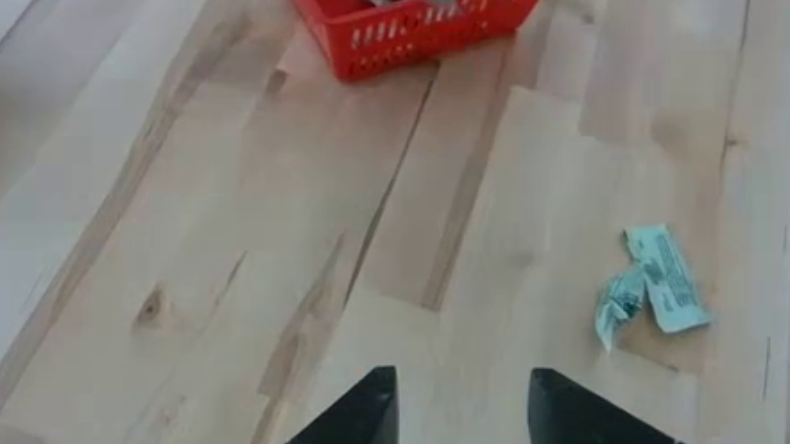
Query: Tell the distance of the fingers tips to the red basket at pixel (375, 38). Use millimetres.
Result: Roughly 243 millimetres.
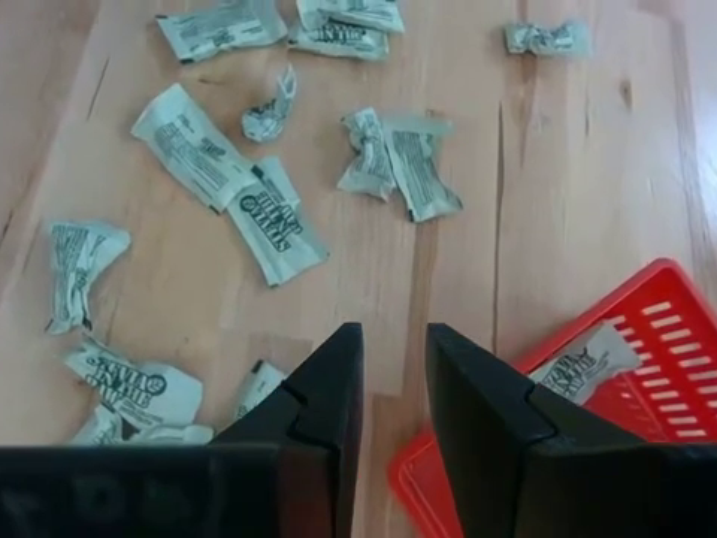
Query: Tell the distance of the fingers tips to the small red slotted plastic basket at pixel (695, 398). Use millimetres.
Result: Roughly 186 millimetres.
